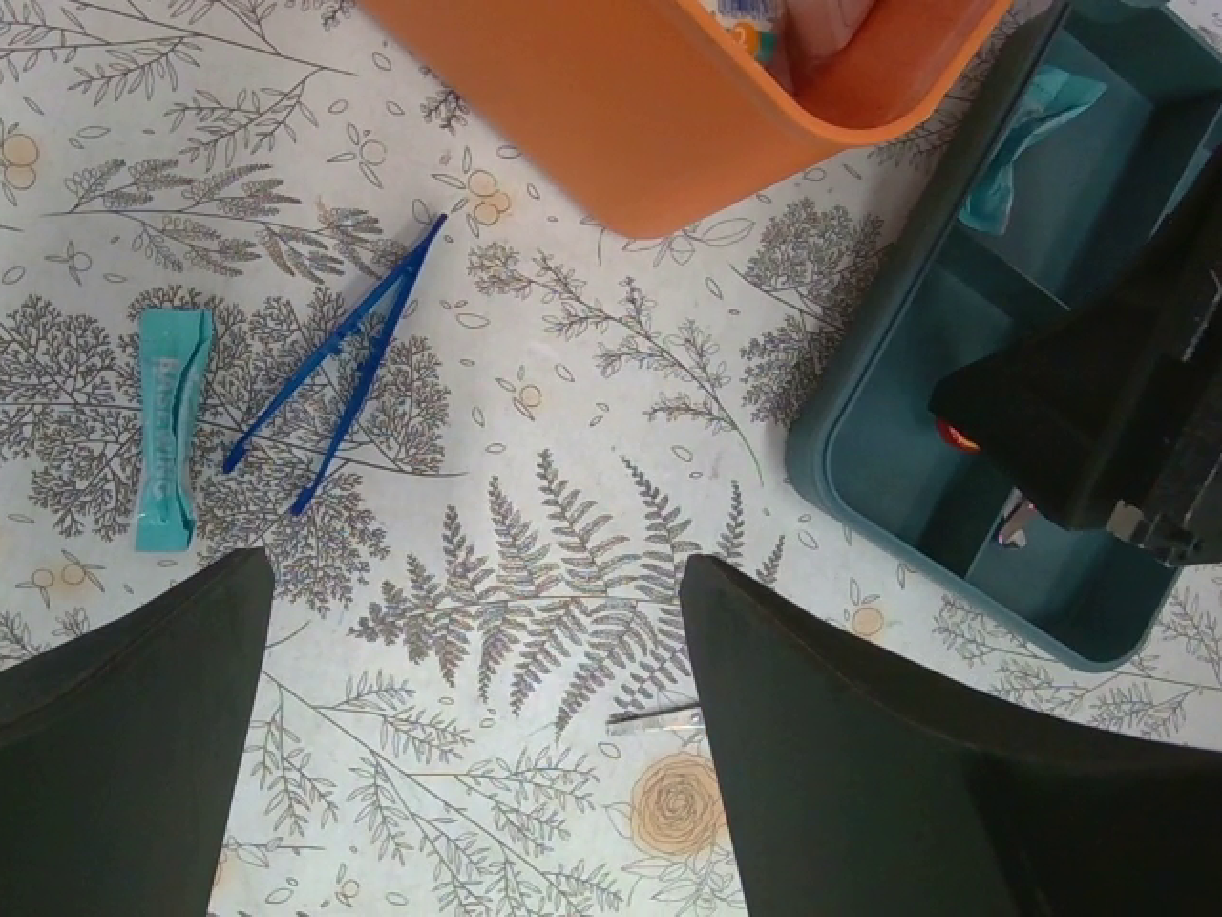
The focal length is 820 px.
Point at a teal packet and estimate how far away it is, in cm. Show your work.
Position in the image: (174, 333)
Edge pixels: (172, 551), (176, 312)
Span in pixels = √((176 − 172)² + (551 − 312)²) = 239 px
True span ≈ 7.4 cm
Depth = focal length × true span ÷ span in pixels = 820 × 7.4 ÷ 239 = 25.4 cm
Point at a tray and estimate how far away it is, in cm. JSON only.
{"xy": [972, 287], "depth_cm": 30.5}
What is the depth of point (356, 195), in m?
0.265
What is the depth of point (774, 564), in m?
0.301
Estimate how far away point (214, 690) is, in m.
0.119
